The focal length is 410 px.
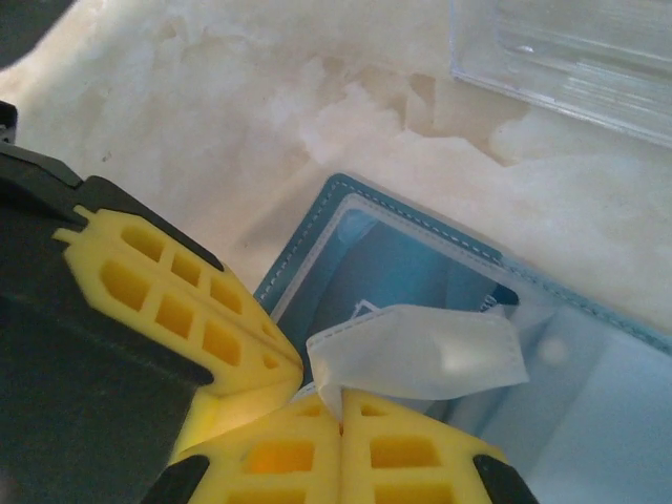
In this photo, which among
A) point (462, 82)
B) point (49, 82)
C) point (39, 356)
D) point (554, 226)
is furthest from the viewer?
point (49, 82)

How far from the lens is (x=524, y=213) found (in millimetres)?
113

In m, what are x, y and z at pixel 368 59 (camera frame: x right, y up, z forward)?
(0.011, 0.070, 0.147)

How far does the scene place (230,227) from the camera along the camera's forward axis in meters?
0.150

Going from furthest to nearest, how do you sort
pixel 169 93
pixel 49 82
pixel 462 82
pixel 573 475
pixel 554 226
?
1. pixel 49 82
2. pixel 169 93
3. pixel 462 82
4. pixel 554 226
5. pixel 573 475

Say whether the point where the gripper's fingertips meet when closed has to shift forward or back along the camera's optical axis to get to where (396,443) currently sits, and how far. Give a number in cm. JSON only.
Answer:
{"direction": "back", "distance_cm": 2.2}

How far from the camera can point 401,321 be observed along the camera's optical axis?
3.68 inches

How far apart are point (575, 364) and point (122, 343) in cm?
9.7

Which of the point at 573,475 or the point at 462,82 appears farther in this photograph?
the point at 462,82

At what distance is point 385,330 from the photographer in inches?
3.64

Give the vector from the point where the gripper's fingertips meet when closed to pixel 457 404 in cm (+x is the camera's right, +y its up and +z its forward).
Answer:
(3.0, -0.2, 1.0)

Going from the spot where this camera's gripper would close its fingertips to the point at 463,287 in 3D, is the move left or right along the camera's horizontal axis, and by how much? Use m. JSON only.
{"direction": "right", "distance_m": 0.034}

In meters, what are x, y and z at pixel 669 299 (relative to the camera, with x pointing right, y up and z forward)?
(0.078, -0.010, 0.096)

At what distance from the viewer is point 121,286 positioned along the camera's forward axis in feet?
0.270

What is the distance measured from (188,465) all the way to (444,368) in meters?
0.057

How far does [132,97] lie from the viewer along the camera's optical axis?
191 millimetres

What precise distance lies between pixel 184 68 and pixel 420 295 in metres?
0.148

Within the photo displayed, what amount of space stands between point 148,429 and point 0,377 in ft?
0.081

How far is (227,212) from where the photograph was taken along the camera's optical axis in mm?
152

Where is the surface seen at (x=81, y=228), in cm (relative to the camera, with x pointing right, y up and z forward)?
(-5.1, 0.6, 8.3)

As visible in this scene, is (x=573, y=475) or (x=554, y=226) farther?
(x=554, y=226)

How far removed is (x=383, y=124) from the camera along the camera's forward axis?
13.7 cm

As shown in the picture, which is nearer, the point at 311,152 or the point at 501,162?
the point at 501,162

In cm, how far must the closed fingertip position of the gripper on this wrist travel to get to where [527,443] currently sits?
4.4

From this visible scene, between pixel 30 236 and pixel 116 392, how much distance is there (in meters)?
0.033

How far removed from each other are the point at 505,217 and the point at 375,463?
0.249ft

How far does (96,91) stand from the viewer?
204 millimetres
